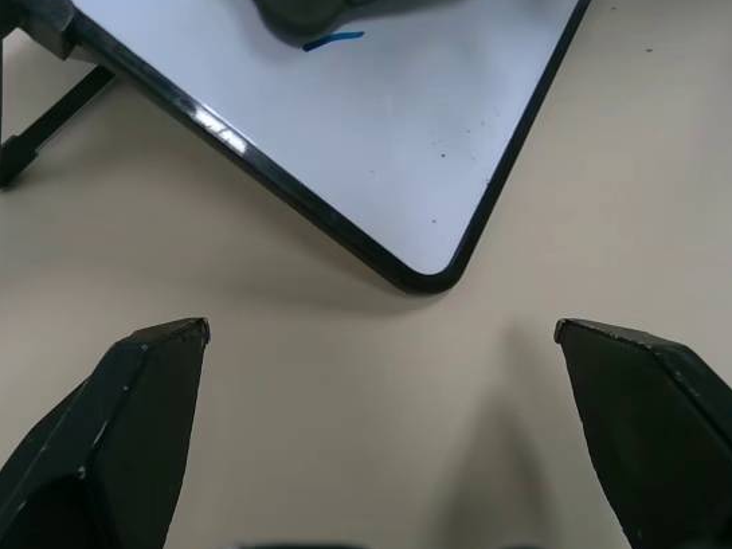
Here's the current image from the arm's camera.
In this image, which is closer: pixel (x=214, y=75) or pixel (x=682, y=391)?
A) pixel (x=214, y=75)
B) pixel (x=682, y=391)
B)
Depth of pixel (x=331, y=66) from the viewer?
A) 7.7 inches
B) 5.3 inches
B)
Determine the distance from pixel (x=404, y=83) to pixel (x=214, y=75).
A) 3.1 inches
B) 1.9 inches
B)
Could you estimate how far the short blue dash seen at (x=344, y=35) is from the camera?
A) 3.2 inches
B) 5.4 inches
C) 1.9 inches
B)
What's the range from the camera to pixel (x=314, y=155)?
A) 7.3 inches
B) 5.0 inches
B)
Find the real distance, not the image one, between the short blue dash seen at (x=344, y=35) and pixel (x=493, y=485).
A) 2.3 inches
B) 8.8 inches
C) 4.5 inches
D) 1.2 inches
C)
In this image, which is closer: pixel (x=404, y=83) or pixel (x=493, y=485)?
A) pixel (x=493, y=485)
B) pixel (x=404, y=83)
A)
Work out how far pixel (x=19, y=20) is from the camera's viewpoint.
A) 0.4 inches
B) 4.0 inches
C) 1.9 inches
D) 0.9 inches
B)
